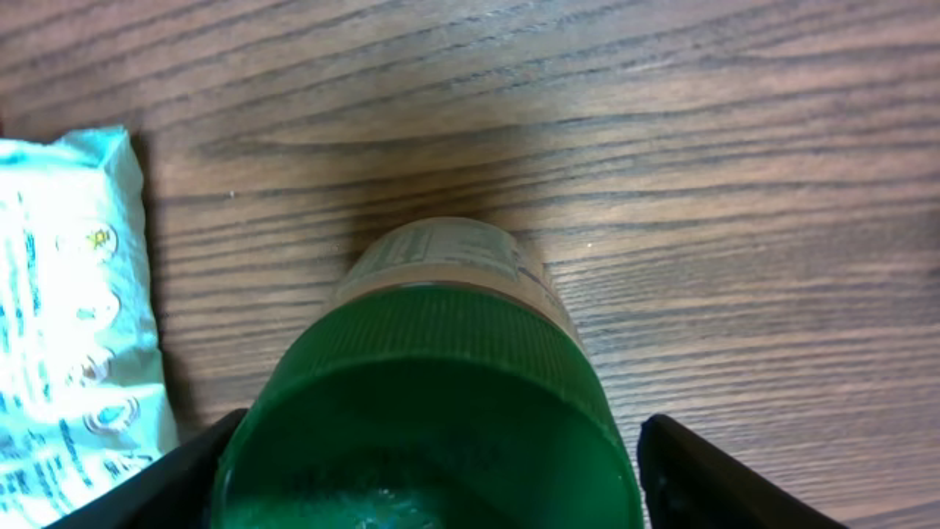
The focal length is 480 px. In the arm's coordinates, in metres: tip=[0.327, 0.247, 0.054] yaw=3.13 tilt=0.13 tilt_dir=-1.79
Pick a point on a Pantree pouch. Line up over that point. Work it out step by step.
Pantree pouch: pixel (85, 416)
Going straight down, the gripper lands at: (460, 316)
Offset right in the image ≈ -0.106 m
Offset up in the image ≈ -0.019 m
Image right, in the arm's axes = (cos(yaw), sin(yaw)) = (cos(3.13), sin(3.13)) = (-1.000, 0.012)
Image up, in the arm's axes = (-sin(yaw), cos(yaw)) = (-0.012, -1.000)
Move = offset right * image right + offset up * image up = -0.106 * (-1.000, 0.012) + (-0.019) * (-0.012, -1.000) = (0.106, 0.018) m
Target = tip + move = (0.327, 0.247) + (0.106, 0.018) = (0.433, 0.265) m
Length of the move = sqrt(0.106^2 + 0.018^2) = 0.108 m
Lined up to begin with (within 0.02 m)? 0.108 >= 0.02, so no
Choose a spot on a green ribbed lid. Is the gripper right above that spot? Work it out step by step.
Green ribbed lid: pixel (429, 420)
Going straight down, the gripper lands at: (460, 316)
Offset right in the image ≈ -0.005 m
Offset up in the image ≈ 0.022 m (as if seen from straight overhead; perspective puts the point's pixel below the landing spot)
Image right, in the arm's axes = (cos(yaw), sin(yaw)) = (cos(3.13), sin(3.13)) = (-1.000, 0.012)
Image up, in the arm's axes = (-sin(yaw), cos(yaw)) = (-0.012, -1.000)
Move = offset right * image right + offset up * image up = -0.005 * (-1.000, 0.012) + 0.022 * (-0.012, -1.000) = (0.005, -0.022) m
Target = tip + move = (0.327, 0.247) + (0.005, -0.022) = (0.332, 0.225) m
Length of the move = sqrt(0.005^2 + (-0.022)^2) = 0.023 m
Lined up (within 0.02 m)? 0.023 >= 0.02, so no
